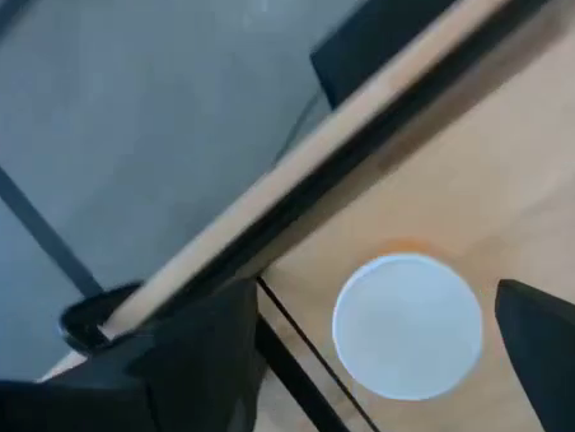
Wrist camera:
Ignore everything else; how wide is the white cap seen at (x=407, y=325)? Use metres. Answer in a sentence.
Width-wise, the white cap seen at (x=407, y=325) comes in at 0.047 m.
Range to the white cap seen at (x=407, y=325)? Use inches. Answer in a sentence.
Relative to the camera, the white cap seen at (x=407, y=325) sits at a depth of 4.9 in.
